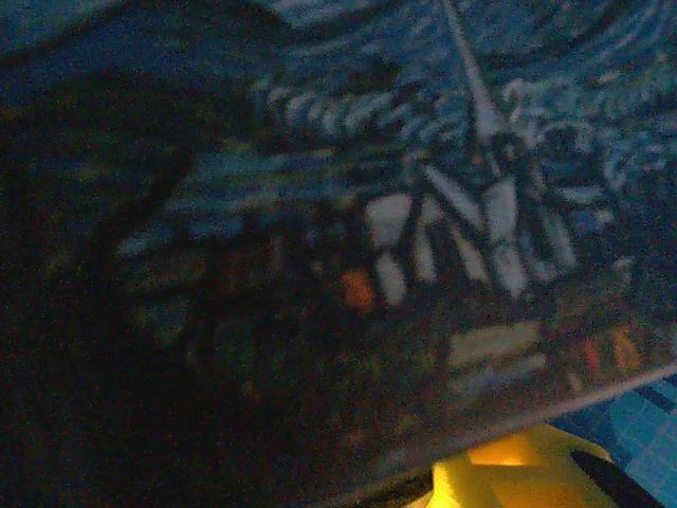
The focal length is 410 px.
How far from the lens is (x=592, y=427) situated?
2.240 ft
